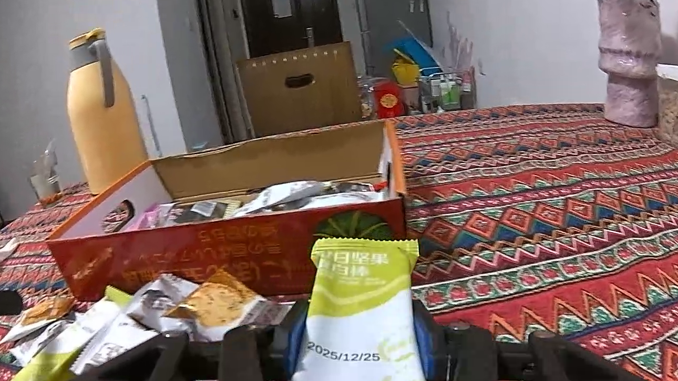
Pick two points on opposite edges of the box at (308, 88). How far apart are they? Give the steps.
Real size ≈ 37.3 cm
Opposite edges: (245, 100), (357, 80)
Size in the image = √((357 − 245)² + (100 − 80)²) = 114 px
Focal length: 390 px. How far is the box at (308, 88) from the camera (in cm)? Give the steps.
Distance = focal length × real size ÷ size in the image = 390 × 37.3 ÷ 114 = 127.6 cm
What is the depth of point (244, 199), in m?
0.48
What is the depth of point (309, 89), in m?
1.23
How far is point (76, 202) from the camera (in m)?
0.62
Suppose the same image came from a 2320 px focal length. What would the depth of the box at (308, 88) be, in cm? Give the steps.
Distance = focal length × real size ÷ size in the image = 2320 × 37.3 ÷ 114 = 759.1 cm
